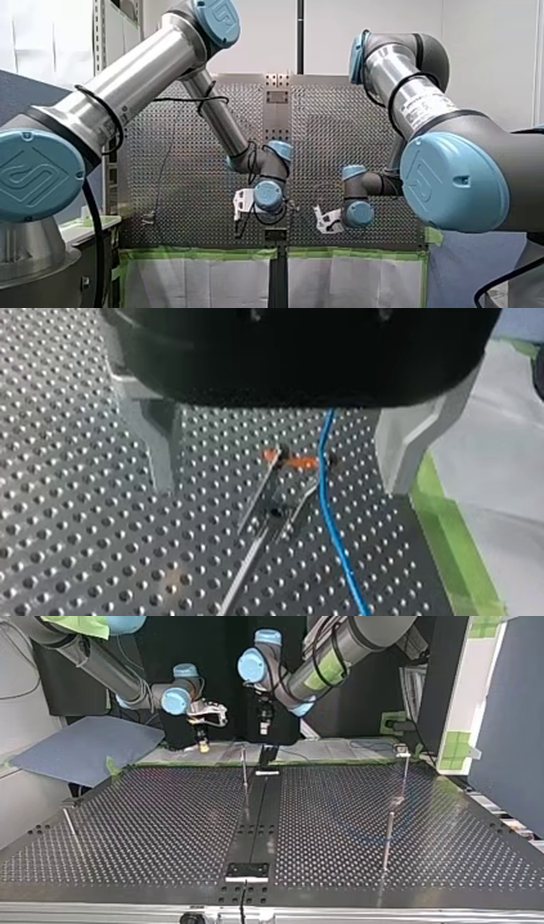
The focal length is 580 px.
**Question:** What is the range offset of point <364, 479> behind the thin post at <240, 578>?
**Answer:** 8.7 inches

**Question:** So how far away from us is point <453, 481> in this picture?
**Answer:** 24.0 inches

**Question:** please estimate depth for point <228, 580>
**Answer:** 16.4 inches

